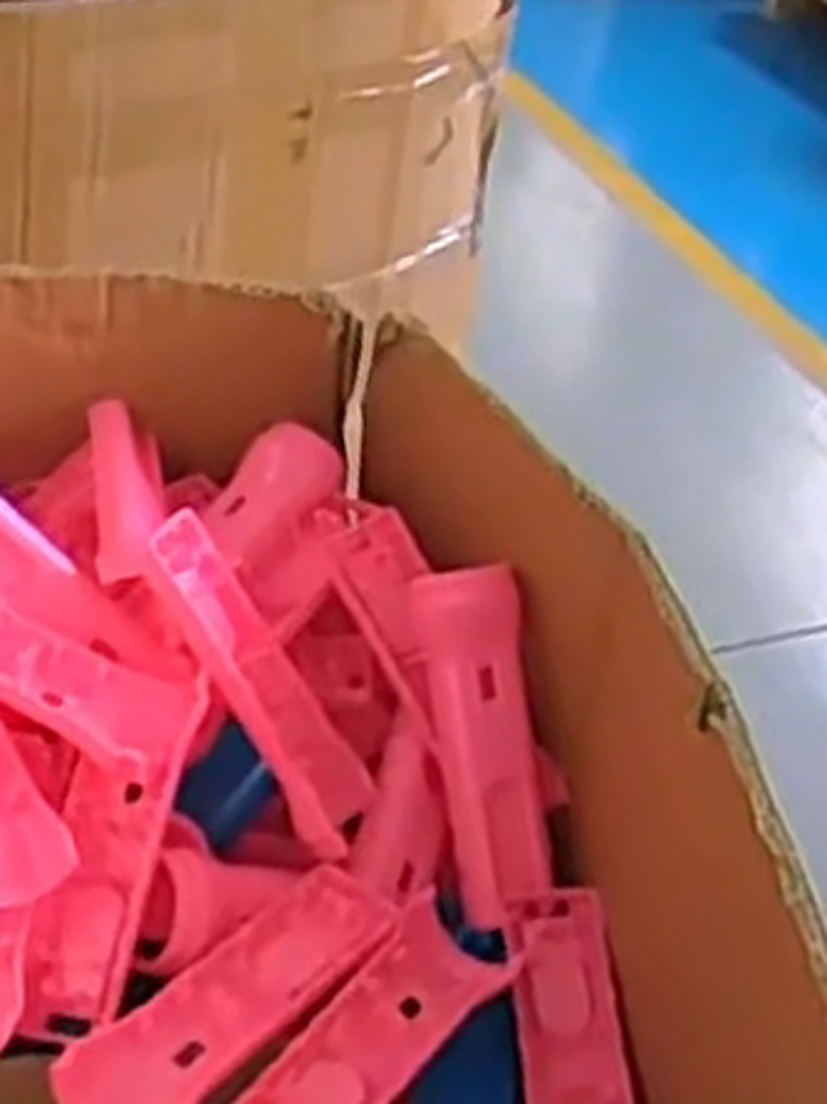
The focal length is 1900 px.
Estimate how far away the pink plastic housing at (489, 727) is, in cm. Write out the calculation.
Endpoints: (449, 571), (508, 924)
Physical size ≈ 15.8 cm
Size in pixels = sqrt((508 - 449)^2 + (924 - 571)^2) = 358 px
Depth = focal length * physical size / size in pixels = 1900 * 15.8 / 358 = 83.9 cm
